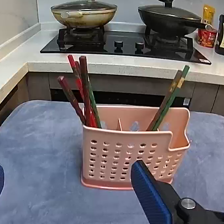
### What's the front-to-back distance from the pink perforated utensil caddy at pixel (132, 152) to the point at (202, 95), relative to the camera?
The point at (202, 95) sits 494 mm further back.

### Out of the black wok at pixel (170, 17) and the hob at pixel (125, 45), which is closer in?
The black wok is closest.

### depth from camera for the point at (215, 176)
Roughly 410 mm.

### Which has the larger depth value, the point at (36, 202) or the point at (40, 76)?
The farther one is the point at (40, 76).

### Check whether the cream pan at pixel (84, 12) lies at a greater depth than the point at (197, 127). Write 1 for yes and 0 for no.
1

### Looking at this photo, is the point at (164, 26) or the point at (140, 126) farther from where the picture was taken?
The point at (164, 26) lies farther out.

